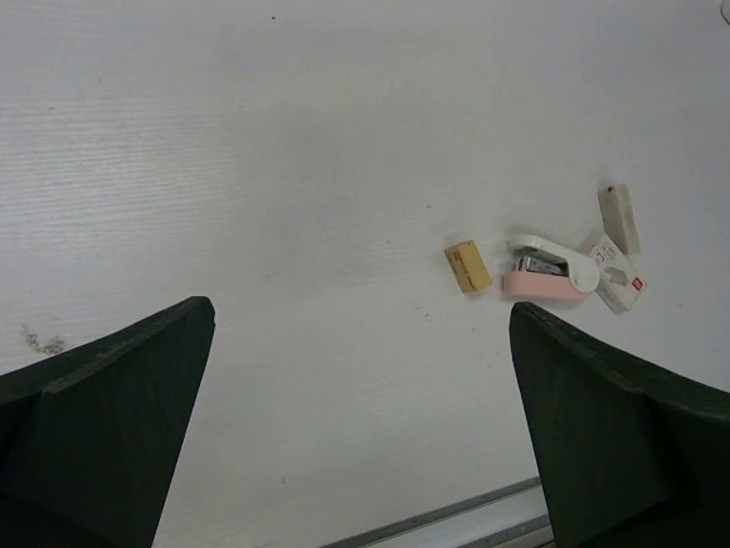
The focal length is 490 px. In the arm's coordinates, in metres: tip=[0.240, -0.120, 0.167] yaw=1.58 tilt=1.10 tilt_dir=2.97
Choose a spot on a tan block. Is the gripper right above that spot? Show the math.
Tan block: pixel (467, 267)
Where the gripper would land: (277, 327)
Error right in the image ~ 0.116 m
Error up in the image ~ 0.041 m
Image right, in the arm's axes = (cos(yaw), sin(yaw)) = (cos(1.58), sin(1.58)) = (-0.009, 1.000)
Image up, in the arm's axes = (-sin(yaw), cos(yaw)) = (-1.000, -0.009)
Move = error right * image right + error up * image up = 0.116 * (-0.009, 1.000) + 0.041 * (-1.000, -0.009) = (-0.042, 0.116) m
Target = tip + move = (0.240, -0.120) + (-0.042, 0.116) = (0.198, -0.004) m
Distance to move = sqrt((-0.042)**2 + 0.116**2) = 0.123 m
Lined up (within 0.02 m)? 0.123 >= 0.02, so no
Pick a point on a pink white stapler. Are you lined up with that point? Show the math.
Pink white stapler: pixel (549, 275)
Where the gripper would land: (277, 327)
Error right in the image ~ 0.176 m
Error up in the image ~ 0.038 m
Image right, in the arm's axes = (cos(yaw), sin(yaw)) = (cos(1.58), sin(1.58)) = (-0.009, 1.000)
Image up, in the arm's axes = (-sin(yaw), cos(yaw)) = (-1.000, -0.009)
Move = error right * image right + error up * image up = 0.176 * (-0.009, 1.000) + 0.038 * (-1.000, -0.009) = (-0.040, 0.176) m
Target = tip + move = (0.240, -0.120) + (-0.040, 0.176) = (0.200, 0.056) m
Distance to move = sqrt((-0.040)**2 + 0.176**2) = 0.180 m
Lined up (within 0.02 m)? 0.180 >= 0.02, so no
